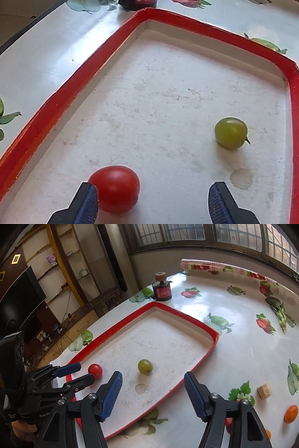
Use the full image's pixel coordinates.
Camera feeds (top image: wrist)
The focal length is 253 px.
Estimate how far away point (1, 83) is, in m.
0.21
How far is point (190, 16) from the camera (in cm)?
35.9
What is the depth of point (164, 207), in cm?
17.0
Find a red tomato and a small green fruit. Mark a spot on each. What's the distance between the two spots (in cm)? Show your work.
Red tomato: at (116, 188), depth ≈ 14.7 cm
Small green fruit: at (230, 133), depth ≈ 19.5 cm
Offset in the image plane ≈ 9.0 cm
Depth offset = 19.5 − 14.7 = 4.8 cm
Total distance = √(offset in the image plane² + depth offset²) = √(9.0² + 4.8²) = 10.2 cm
